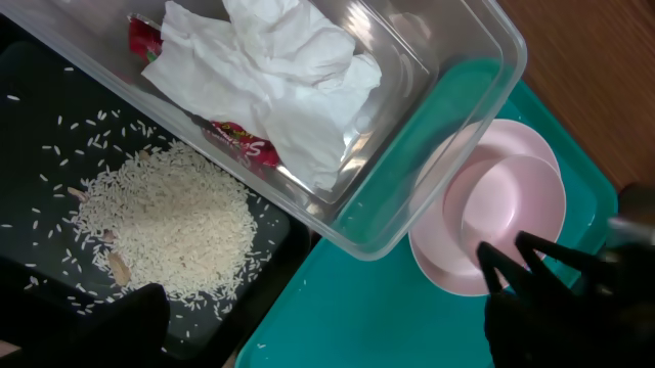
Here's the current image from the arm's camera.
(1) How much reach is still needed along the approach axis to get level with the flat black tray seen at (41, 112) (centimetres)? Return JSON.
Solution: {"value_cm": 17}
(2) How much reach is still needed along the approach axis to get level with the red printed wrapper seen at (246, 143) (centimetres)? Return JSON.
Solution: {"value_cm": 17}
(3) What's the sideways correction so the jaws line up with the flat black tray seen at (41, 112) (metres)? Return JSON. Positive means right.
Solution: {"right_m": -0.21}
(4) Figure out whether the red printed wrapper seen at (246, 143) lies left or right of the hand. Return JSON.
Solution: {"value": "left"}
